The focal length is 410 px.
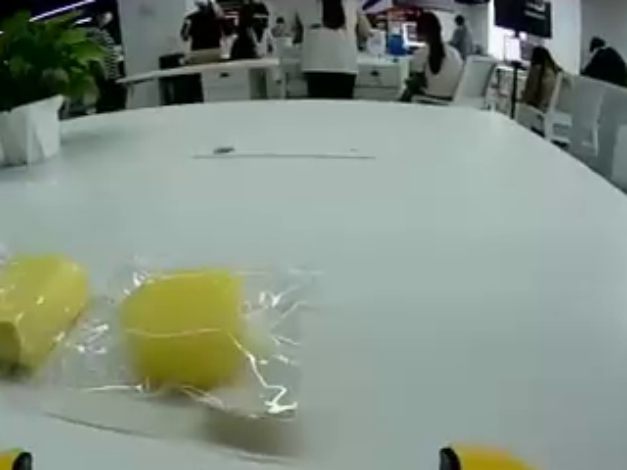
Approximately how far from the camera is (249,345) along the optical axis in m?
0.24

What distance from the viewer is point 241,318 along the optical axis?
219 mm

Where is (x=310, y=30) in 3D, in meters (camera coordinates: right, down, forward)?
(0.031, -1.382, 2.554)

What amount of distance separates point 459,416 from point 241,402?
12.2 cm

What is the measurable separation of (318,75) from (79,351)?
270.5cm

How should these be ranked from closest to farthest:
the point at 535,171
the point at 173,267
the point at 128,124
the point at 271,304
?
the point at 271,304 → the point at 173,267 → the point at 535,171 → the point at 128,124

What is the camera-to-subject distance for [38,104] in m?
0.66

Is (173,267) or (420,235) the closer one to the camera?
(173,267)

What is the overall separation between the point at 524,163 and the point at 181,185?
1.838ft

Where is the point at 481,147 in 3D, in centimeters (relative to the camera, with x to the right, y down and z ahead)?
(31.4, -16.4, 71.2)

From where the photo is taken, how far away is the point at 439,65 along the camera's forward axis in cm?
254.7

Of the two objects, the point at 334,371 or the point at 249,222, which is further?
the point at 249,222

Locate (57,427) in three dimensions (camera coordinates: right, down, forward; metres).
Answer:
(-0.139, 0.107, 0.178)

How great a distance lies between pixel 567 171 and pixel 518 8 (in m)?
3.13

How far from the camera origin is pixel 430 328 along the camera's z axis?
27.1 centimetres

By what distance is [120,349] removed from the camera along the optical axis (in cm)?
24.2

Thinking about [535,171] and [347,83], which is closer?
[535,171]

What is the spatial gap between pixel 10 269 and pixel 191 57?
165.84 inches

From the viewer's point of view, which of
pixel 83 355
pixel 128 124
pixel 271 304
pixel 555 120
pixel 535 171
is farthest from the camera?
pixel 555 120

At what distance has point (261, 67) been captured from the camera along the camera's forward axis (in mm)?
3147

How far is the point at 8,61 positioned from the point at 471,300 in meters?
0.85

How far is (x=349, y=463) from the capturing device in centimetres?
17.8

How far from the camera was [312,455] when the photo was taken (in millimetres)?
181
